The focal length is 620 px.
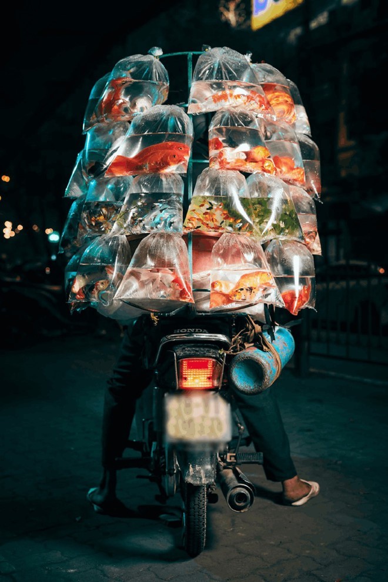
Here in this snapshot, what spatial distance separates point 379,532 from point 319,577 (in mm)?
634

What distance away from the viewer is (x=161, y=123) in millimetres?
3156

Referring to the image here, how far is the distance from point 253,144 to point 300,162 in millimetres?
445

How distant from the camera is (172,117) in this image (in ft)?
10.4

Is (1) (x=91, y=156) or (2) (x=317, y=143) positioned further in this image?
(2) (x=317, y=143)

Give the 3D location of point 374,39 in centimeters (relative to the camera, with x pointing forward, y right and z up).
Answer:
(2497, 725, 1013)

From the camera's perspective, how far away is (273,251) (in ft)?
11.1

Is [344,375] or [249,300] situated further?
[344,375]

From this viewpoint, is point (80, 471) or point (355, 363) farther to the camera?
point (355, 363)

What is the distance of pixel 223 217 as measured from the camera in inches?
120

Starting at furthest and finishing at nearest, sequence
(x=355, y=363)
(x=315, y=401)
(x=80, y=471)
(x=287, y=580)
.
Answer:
1. (x=355, y=363)
2. (x=315, y=401)
3. (x=80, y=471)
4. (x=287, y=580)

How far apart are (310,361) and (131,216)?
569 cm

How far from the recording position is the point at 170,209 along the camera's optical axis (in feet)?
10.2

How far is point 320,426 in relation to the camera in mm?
5398

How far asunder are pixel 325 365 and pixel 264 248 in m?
4.85

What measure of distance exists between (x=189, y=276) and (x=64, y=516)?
5.31 feet

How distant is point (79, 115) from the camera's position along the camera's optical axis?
15.8 metres

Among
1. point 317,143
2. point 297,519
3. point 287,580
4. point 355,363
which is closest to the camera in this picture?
point 287,580

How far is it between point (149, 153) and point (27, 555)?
207cm

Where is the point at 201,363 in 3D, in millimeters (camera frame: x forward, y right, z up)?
(2854, 36, -331)

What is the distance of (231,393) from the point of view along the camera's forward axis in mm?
3240

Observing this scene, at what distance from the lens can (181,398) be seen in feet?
9.32

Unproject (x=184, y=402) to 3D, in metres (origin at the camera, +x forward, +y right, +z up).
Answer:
(2.84, -0.04, -0.51)
